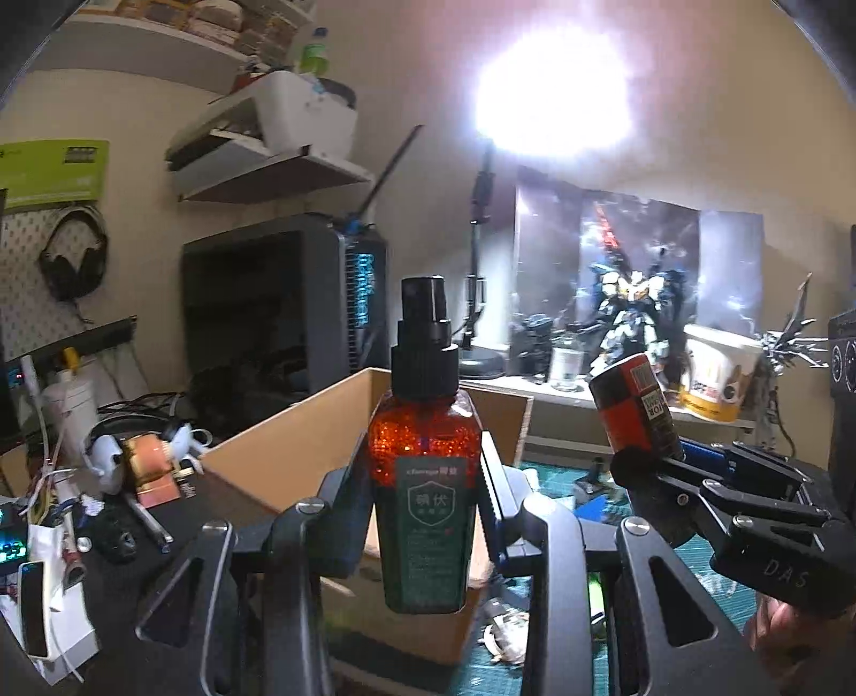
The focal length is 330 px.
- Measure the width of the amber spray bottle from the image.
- 34 mm.
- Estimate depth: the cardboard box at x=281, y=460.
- 360 mm.
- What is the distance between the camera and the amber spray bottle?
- 96 mm.
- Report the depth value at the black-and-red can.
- 124 mm.
